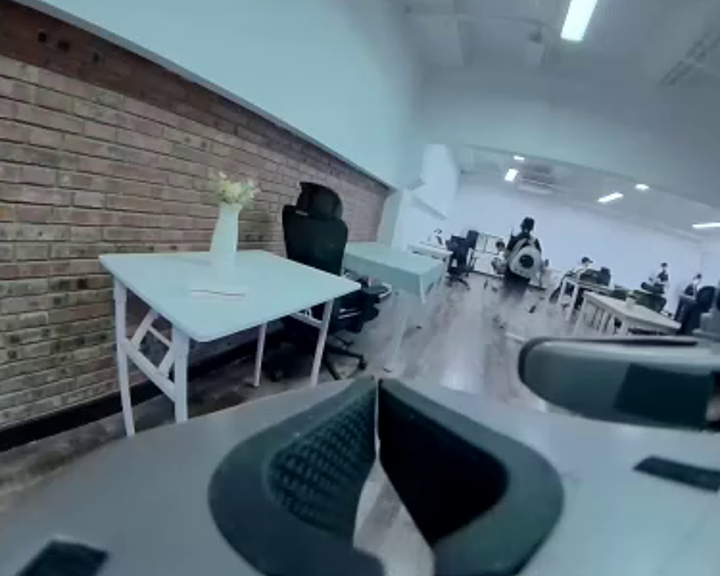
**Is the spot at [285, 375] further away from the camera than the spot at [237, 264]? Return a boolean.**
True

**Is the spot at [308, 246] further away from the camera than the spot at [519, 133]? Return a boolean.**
False

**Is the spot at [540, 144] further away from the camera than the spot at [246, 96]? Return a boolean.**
True

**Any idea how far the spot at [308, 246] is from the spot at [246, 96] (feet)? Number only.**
2.7

